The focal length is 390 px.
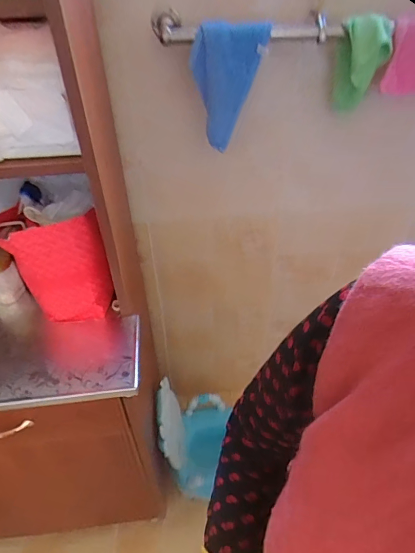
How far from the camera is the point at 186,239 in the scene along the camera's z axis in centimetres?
110.4

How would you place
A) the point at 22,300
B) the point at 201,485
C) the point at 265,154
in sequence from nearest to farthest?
1. the point at 22,300
2. the point at 265,154
3. the point at 201,485

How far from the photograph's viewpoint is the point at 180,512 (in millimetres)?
1256

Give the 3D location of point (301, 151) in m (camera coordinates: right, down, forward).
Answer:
(0.237, -0.315, 0.979)

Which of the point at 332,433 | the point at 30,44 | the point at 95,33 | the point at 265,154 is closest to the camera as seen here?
the point at 332,433

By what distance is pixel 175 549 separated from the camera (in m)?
1.203

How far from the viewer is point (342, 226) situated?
1099mm

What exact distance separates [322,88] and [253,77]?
14.2cm

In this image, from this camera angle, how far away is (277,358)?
33.1cm

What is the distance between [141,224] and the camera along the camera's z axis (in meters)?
1.047

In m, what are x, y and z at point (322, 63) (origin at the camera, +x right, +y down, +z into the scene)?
(0.216, -0.403, 0.731)

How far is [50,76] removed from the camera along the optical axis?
50.4 centimetres

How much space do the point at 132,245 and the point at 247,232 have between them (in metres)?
0.317

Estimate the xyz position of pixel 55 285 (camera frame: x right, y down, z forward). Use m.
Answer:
(-0.284, 0.017, 0.726)

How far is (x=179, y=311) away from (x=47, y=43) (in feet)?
2.889

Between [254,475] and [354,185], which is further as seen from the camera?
[354,185]

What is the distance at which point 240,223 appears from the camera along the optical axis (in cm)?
104.7

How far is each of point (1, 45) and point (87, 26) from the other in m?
0.204

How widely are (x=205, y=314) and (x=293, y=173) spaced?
0.526 m

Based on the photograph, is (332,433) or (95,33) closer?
(332,433)

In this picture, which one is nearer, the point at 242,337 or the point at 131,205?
the point at 131,205

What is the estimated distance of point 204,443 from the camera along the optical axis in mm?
1270

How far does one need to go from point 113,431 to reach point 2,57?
0.658 m
